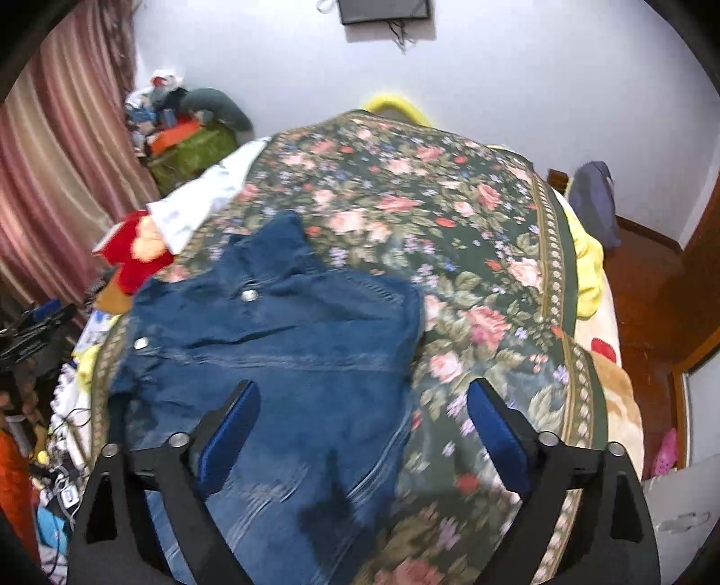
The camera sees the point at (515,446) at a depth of 67 mm.
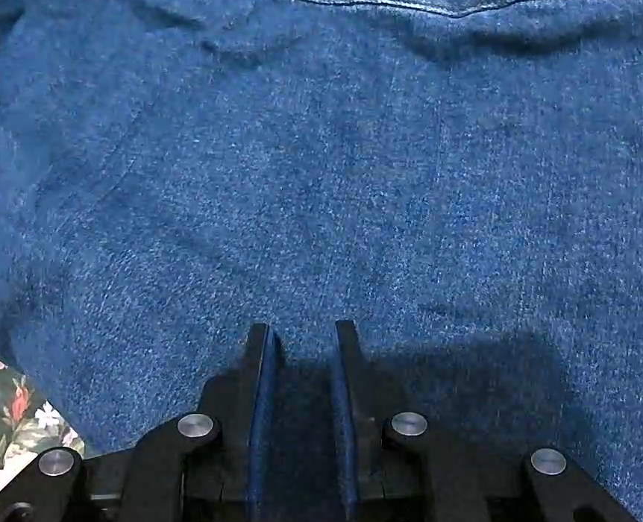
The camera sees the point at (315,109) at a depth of 139 mm.
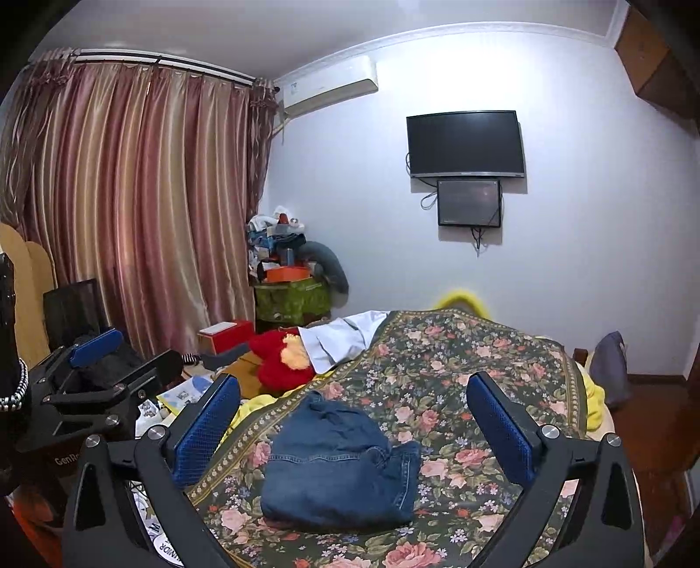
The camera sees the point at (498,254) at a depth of 1507 mm.
